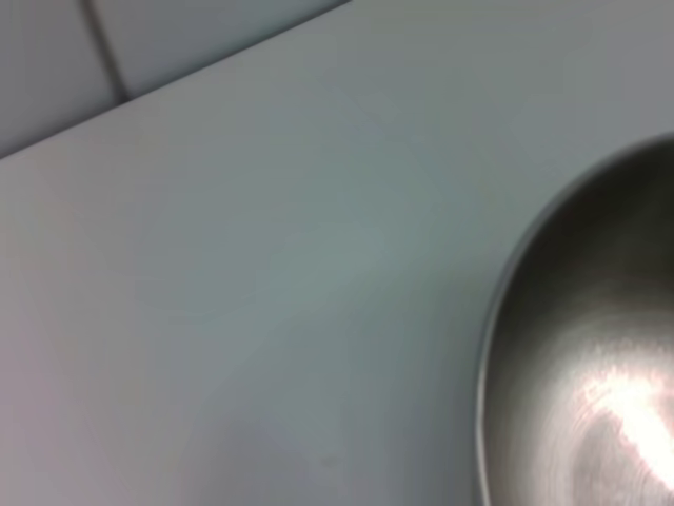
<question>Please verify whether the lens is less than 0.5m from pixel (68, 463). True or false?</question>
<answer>True.</answer>
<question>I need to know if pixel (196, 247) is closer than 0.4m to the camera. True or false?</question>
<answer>True.</answer>
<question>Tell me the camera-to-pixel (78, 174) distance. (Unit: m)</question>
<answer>Pixel (78, 174) sits about 0.314m away.</answer>
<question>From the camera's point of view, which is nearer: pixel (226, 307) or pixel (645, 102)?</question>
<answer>Pixel (226, 307) is the nearer one.</answer>
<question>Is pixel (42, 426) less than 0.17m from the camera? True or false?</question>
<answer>False.</answer>
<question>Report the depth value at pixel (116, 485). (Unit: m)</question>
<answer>Roughly 0.255m from the viewpoint.</answer>
